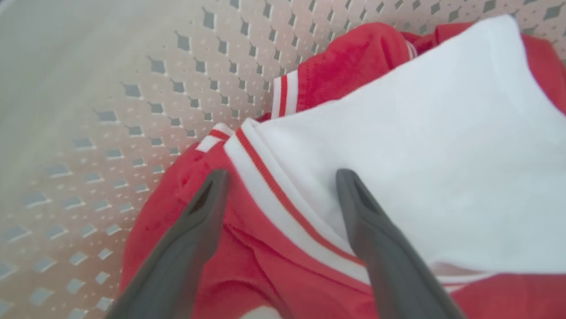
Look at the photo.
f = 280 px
Estimate depth: the surface at (145,22).
a: 0.03 metres
b: 0.09 metres
c: 0.05 metres
d: 0.15 metres
b: 0.09 metres
Estimate depth: the surface at (352,8).
a: 0.27 metres
b: 0.14 metres
c: 0.08 metres
d: 0.50 metres
b: 0.14 metres
Estimate depth: the surface at (143,129).
a: 0.25 metres
b: 0.12 metres
b: 0.12 metres
Estimate depth: the surface at (121,106).
a: 0.22 metres
b: 0.10 metres
c: 0.47 metres
b: 0.10 metres
Estimate depth: the surface at (89,187).
a: 0.12 metres
b: 0.03 metres
c: 0.06 metres
d: 0.01 metres
a: 0.12 metres
Estimate depth: the surface at (18,45).
a: 0.02 metres
b: 0.07 metres
c: 0.03 metres
b: 0.07 metres
Kindly provide the distance between the surface at (352,8) and the surface at (143,129).
a: 0.12 metres
b: 0.24 metres
a: 0.12 metres
